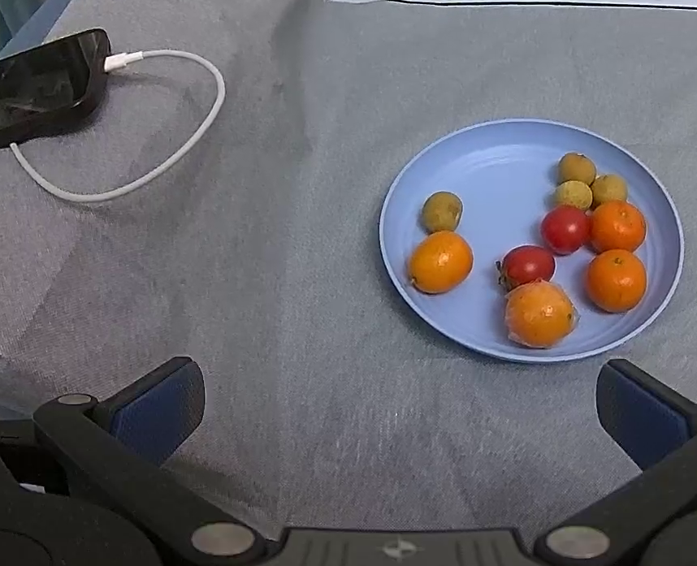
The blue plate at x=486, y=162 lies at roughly 0.415 meters from the camera.
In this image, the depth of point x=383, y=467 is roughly 0.318 meters.
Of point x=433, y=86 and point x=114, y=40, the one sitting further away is point x=433, y=86.
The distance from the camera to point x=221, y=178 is 0.357 meters.
